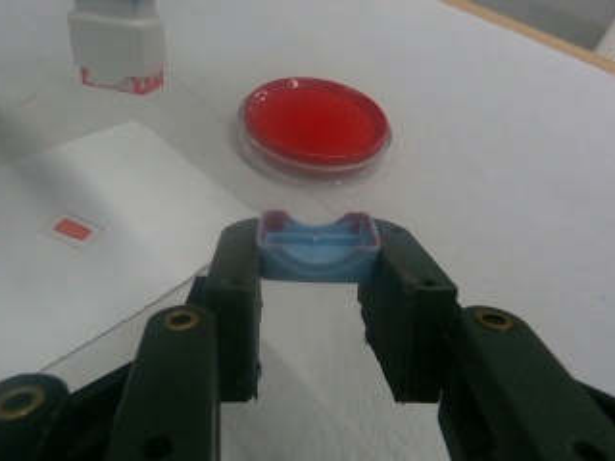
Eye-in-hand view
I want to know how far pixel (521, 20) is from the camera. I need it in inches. Measured from the camera, pixel (521, 20) is 57.5 inches away.
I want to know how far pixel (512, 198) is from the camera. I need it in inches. Measured from the camera, pixel (512, 198) is 8.6 inches away.
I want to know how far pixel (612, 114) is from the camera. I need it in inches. Measured from the camera, pixel (612, 114) is 11.6 inches away.
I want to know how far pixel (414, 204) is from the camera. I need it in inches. Measured from the camera, pixel (414, 204) is 8.0 inches away.
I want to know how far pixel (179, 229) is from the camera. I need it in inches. Measured from the camera, pixel (179, 229) is 6.7 inches away.
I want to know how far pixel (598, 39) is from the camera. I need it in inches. Measured from the camera, pixel (598, 39) is 54.6 inches away.
